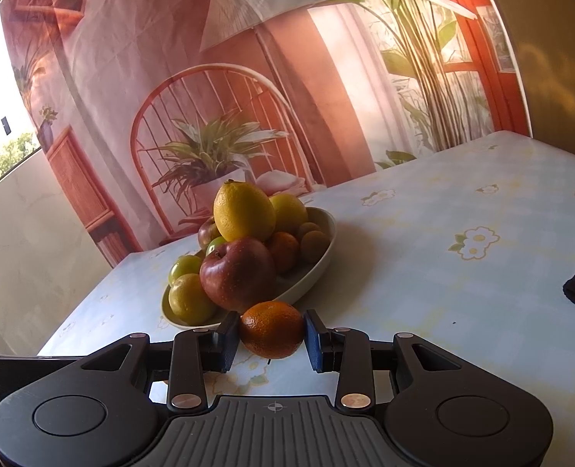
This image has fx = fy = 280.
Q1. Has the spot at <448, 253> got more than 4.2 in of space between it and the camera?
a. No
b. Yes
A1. b.

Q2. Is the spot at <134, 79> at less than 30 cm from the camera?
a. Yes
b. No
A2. b.

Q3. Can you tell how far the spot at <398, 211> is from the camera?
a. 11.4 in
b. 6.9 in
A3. a.

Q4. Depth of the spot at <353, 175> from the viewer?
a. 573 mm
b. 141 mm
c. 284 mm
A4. a.

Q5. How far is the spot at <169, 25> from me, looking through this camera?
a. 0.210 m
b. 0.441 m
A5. b.

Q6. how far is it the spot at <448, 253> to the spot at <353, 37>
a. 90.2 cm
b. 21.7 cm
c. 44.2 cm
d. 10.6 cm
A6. c.

